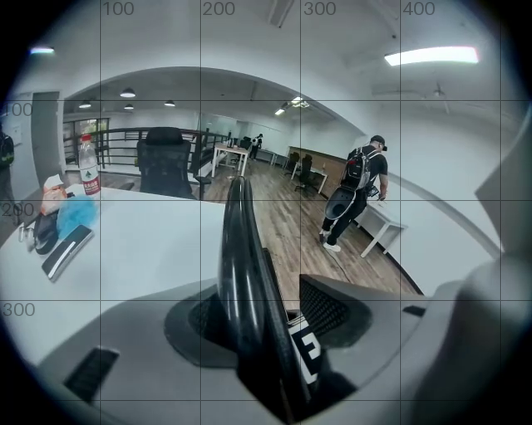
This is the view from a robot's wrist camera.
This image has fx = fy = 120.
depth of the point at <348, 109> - 6.8 feet
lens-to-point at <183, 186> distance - 3.7 feet
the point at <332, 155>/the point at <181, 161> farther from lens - the point at <332, 155>
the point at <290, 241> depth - 5.5 feet
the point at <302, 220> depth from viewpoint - 7.6 feet
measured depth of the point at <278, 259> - 4.4 feet
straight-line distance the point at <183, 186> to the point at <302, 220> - 6.4 feet
